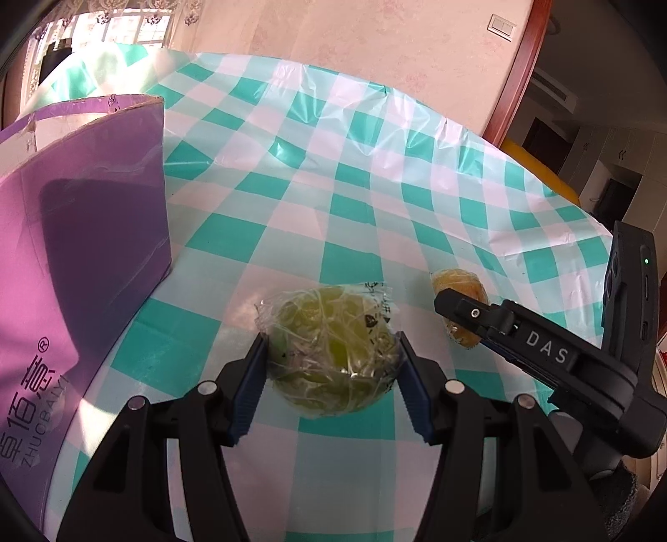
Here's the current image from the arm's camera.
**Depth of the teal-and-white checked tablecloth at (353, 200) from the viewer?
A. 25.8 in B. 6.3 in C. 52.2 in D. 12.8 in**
D. 12.8 in

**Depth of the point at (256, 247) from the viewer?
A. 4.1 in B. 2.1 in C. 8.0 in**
C. 8.0 in

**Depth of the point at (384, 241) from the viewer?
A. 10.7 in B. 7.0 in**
A. 10.7 in

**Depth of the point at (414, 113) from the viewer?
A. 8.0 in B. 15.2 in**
B. 15.2 in

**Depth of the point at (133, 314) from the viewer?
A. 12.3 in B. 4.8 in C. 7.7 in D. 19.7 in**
B. 4.8 in

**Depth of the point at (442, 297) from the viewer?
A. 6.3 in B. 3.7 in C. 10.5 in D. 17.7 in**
A. 6.3 in

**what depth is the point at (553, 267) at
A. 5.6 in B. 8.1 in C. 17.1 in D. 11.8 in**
D. 11.8 in

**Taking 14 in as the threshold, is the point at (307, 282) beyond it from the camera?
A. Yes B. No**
B. No

